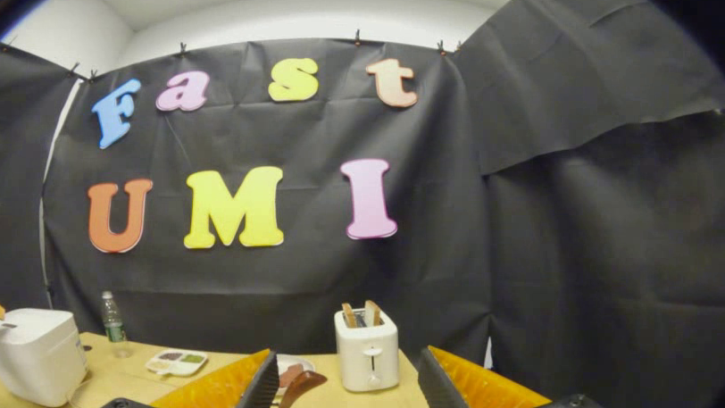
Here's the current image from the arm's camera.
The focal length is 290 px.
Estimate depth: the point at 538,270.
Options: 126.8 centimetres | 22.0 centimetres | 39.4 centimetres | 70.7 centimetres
70.7 centimetres

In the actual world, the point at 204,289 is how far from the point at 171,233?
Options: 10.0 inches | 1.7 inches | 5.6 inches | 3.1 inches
10.0 inches

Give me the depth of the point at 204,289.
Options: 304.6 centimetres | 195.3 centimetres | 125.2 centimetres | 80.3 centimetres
80.3 centimetres

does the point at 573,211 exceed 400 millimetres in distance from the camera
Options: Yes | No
Yes

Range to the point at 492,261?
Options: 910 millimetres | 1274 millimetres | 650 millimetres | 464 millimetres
910 millimetres

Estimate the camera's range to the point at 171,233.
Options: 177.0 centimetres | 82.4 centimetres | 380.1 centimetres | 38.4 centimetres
82.4 centimetres

